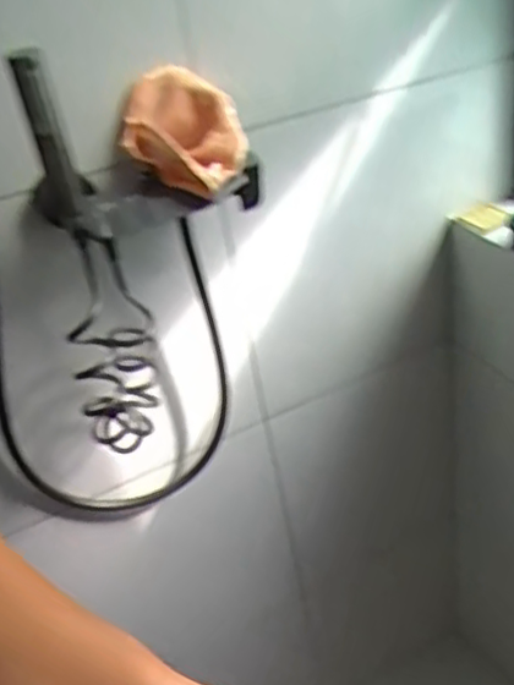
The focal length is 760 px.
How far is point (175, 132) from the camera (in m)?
0.696
